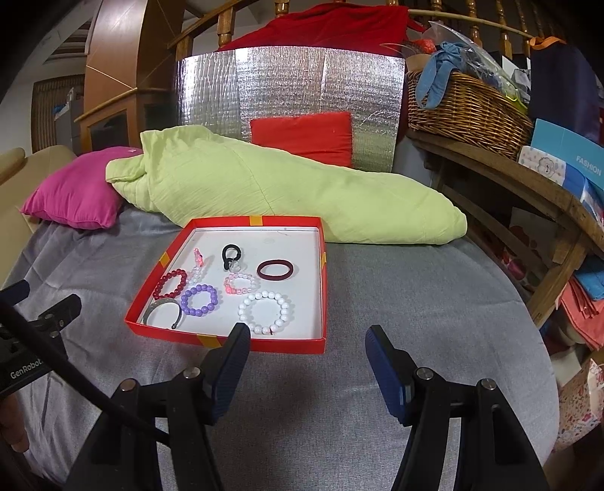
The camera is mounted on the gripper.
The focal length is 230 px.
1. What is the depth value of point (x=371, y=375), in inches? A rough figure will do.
That's 9 in.
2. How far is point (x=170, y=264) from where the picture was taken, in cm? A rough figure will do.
Its depth is about 36 cm.
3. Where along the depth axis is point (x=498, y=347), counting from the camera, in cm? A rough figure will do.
Around 25 cm.
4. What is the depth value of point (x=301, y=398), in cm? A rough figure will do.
Around 20 cm.
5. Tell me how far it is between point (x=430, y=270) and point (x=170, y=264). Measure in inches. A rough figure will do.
Just about 18 in.
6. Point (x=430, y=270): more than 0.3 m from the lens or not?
yes
